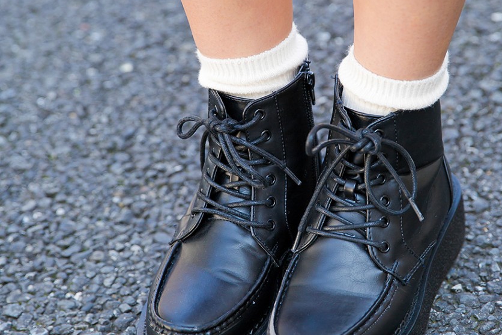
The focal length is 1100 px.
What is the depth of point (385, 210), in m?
0.872
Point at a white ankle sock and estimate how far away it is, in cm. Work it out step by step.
Pixel: (387, 88)
Endpoints: (343, 86), (443, 92)
Size in the image = sqrt((443 - 343)^2 + (92 - 86)^2) = 100 px
Actual size: about 7.9 cm
Distance = focal length * actual size / size in the image = 1100 * 7.9 / 100 = 86.9 cm
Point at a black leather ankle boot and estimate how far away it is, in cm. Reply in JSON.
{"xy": [362, 261], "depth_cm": 87.8}
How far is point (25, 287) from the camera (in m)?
1.030
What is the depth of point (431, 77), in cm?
86.9
